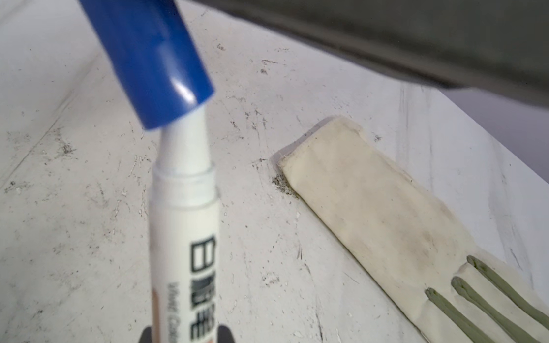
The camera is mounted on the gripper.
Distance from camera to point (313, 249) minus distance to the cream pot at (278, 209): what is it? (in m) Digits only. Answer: cream pot not visible
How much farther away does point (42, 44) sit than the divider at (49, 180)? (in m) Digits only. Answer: not visible
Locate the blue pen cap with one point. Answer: (139, 41)
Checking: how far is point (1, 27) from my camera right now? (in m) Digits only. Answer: 0.243
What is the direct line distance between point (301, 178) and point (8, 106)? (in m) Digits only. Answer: 0.253
